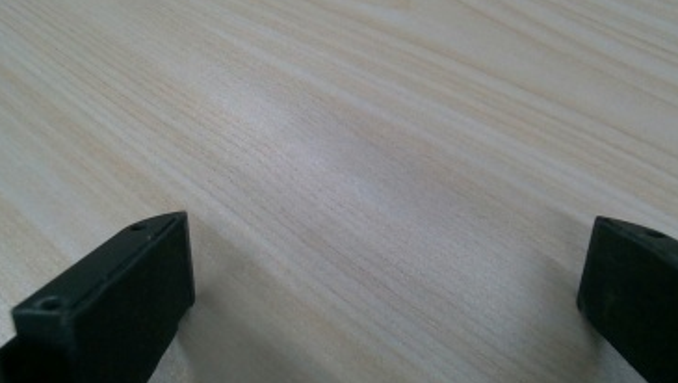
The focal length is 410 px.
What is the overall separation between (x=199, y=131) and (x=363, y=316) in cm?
7.2

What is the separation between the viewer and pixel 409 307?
0.315 ft

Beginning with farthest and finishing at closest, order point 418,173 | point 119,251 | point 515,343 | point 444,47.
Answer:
point 444,47, point 418,173, point 515,343, point 119,251

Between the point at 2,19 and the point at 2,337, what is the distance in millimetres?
117

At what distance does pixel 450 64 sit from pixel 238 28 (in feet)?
0.24

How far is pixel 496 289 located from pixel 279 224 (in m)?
0.06

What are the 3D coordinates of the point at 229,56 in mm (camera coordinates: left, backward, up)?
(36, -135, 45)

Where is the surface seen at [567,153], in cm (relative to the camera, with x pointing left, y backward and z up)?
(-6.6, -11.6, 1.1)

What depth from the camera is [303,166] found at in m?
0.12

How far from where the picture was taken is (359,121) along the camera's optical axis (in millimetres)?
122

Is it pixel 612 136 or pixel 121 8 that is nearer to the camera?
pixel 612 136

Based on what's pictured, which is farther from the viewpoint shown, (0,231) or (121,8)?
(121,8)

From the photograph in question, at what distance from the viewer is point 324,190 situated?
4.38 inches

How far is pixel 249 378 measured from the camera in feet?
0.29

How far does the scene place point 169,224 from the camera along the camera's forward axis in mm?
73

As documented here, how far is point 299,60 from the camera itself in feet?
0.44

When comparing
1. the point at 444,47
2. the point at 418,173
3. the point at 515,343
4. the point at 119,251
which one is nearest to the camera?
the point at 119,251

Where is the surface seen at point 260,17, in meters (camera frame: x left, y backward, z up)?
(0.027, -0.144, 0.062)

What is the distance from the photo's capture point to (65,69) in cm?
13.3

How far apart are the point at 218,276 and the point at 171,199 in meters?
0.03

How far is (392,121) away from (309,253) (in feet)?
0.16

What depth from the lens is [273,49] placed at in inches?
5.37
